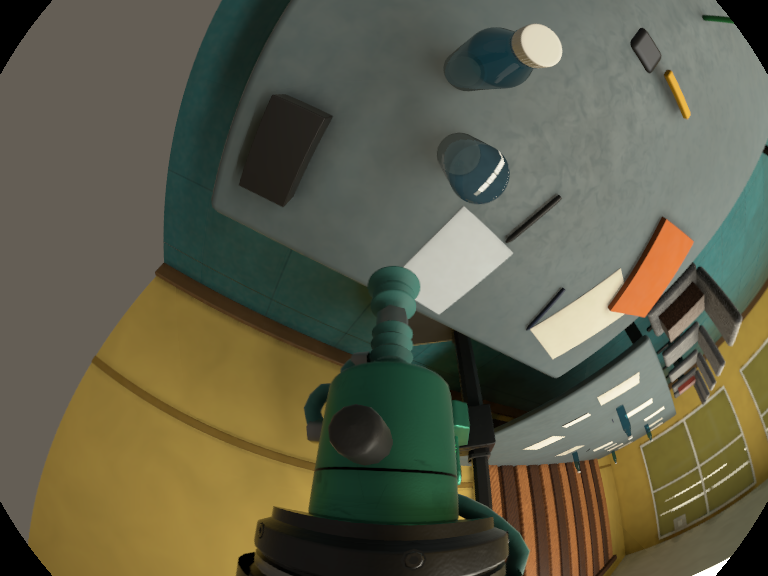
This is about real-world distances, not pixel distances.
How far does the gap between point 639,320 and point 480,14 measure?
8.752 feet

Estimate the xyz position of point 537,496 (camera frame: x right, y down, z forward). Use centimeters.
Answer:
(149.0, 202.3, 169.3)

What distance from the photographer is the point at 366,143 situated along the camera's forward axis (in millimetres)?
370

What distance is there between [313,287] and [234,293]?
60.4 centimetres

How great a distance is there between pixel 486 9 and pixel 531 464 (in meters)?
3.081

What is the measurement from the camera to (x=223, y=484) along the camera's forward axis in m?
0.919

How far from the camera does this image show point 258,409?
132.8cm

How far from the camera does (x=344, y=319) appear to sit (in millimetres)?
1690

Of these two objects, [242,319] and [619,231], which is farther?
[242,319]

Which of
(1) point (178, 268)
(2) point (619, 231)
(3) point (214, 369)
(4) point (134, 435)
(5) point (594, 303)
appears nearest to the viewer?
(2) point (619, 231)

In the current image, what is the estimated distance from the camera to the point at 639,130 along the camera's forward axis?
0.269 metres

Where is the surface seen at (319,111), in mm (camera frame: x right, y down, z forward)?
(-94, -258, 320)

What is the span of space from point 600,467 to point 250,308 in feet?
18.842

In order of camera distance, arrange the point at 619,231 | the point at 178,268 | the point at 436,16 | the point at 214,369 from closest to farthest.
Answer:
the point at 436,16
the point at 619,231
the point at 214,369
the point at 178,268

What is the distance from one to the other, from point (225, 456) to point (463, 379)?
4.242 ft

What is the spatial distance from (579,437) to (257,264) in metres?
2.633

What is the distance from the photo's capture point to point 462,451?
2.769 ft

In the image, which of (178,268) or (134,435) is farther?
(178,268)

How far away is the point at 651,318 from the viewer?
947mm

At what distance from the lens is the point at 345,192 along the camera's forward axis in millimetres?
426

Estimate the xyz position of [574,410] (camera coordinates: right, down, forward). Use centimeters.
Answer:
(99.8, 64.2, 103.1)

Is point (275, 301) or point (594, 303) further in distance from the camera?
point (275, 301)

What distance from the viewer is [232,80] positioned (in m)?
0.775
